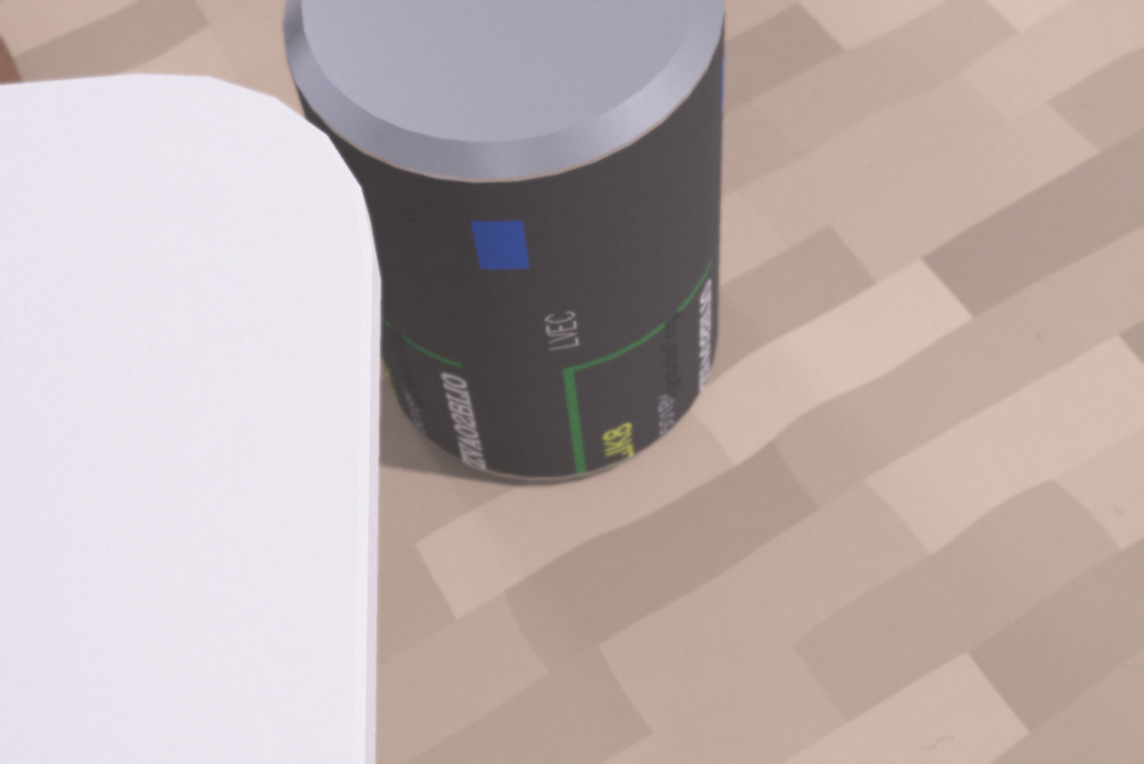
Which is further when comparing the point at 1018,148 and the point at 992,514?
the point at 1018,148

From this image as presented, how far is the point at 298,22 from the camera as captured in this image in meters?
0.271

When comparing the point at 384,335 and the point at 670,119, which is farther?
the point at 384,335

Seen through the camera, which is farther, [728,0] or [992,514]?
[728,0]

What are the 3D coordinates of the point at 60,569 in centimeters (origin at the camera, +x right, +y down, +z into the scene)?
(-5.4, 2.0, 17.3)

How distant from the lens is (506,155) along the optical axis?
255 mm

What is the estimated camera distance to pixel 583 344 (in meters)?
0.301

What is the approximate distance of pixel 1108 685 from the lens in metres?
0.318

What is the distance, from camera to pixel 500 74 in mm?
262

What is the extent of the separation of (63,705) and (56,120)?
77 millimetres

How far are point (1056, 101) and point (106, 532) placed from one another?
0.930ft

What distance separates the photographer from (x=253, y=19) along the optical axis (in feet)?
1.382

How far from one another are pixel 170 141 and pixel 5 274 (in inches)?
1.01

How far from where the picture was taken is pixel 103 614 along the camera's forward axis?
170 mm

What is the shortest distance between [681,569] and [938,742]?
0.199ft

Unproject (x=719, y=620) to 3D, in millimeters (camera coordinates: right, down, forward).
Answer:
(29, 48, 330)

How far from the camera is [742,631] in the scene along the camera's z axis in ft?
1.076

